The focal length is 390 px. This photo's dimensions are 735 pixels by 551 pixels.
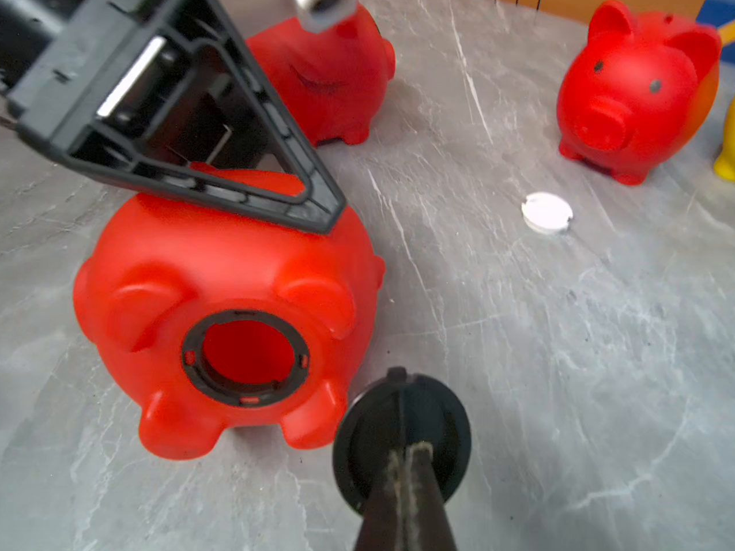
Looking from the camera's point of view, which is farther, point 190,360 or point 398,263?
point 398,263

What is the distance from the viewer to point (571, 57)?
1.407 feet

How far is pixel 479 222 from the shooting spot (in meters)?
0.274

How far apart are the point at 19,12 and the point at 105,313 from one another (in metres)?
0.107

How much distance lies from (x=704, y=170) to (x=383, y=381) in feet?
1.157

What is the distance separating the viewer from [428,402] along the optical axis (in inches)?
4.06

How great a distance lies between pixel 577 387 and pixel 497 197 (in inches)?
5.66

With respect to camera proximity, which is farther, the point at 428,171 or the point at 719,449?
the point at 428,171

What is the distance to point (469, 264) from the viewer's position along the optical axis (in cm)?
25.1

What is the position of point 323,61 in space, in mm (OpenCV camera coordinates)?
(-31, -143, 274)

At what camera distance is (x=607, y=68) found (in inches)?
9.38

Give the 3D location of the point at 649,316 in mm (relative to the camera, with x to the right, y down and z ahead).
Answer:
(170, 23, 218)

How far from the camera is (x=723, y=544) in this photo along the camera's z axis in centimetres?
15.4

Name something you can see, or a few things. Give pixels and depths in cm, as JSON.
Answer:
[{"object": "black plug", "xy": [402, 426], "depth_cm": 9.9}, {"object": "red piggy bank", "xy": [223, 270], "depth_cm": 13.2}]

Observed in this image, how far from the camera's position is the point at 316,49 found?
27.1 cm

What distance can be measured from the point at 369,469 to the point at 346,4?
0.199m

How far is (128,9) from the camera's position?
12.7 centimetres

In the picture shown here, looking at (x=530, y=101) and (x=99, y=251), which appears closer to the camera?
(x=99, y=251)
